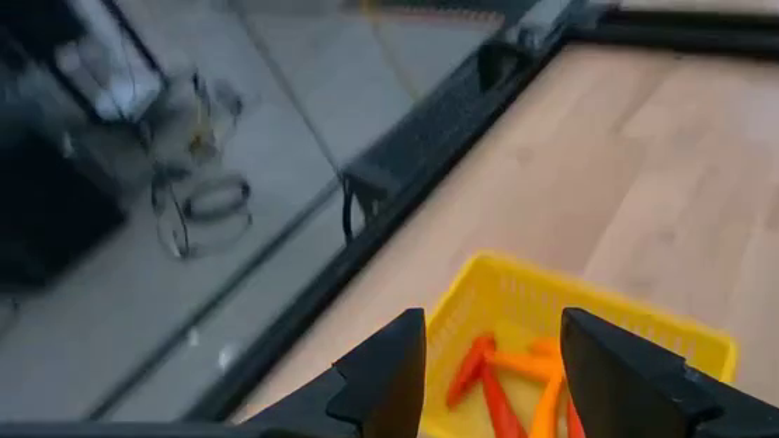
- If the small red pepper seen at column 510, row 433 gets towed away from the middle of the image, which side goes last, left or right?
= left
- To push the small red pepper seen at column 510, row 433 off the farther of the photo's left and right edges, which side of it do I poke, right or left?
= right
